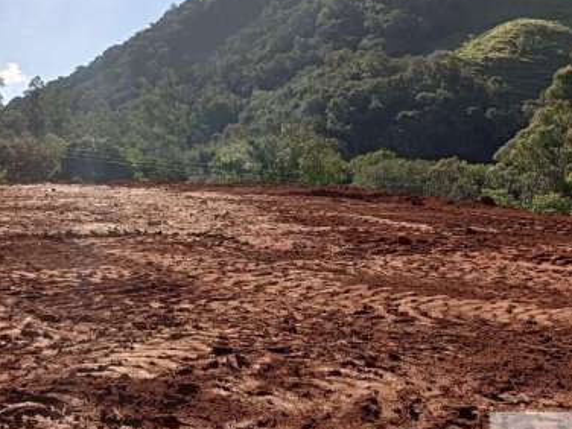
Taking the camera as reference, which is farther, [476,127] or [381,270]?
[476,127]

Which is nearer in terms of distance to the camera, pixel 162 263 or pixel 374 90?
pixel 162 263

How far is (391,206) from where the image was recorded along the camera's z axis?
534 inches

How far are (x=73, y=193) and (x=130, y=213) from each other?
14.6ft

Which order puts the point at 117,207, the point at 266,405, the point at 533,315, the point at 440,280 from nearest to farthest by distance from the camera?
1. the point at 266,405
2. the point at 533,315
3. the point at 440,280
4. the point at 117,207

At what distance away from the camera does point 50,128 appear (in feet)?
249

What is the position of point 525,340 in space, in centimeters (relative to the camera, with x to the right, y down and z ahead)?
(166, 87, 435)

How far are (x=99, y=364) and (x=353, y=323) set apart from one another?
1.94 meters

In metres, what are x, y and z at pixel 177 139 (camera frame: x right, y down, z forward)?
(-13.85, -9.55, 78.16)

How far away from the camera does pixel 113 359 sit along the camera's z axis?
3.72 metres

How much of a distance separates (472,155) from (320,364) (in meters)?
59.2

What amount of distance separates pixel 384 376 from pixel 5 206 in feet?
33.8

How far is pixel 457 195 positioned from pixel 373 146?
28.8m

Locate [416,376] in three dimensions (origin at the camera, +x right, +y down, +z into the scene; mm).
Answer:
(757, 947, 3633)

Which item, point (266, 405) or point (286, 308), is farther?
point (286, 308)

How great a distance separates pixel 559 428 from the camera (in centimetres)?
302

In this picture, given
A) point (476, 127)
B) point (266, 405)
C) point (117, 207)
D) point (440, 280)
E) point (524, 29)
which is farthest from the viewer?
point (524, 29)

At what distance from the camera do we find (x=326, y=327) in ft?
15.0

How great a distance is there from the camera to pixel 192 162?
201 ft

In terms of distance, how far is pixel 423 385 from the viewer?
3502 millimetres

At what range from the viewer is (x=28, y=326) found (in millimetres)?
4356

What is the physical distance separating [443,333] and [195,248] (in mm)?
4035

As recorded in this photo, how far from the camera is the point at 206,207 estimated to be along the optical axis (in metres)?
12.3
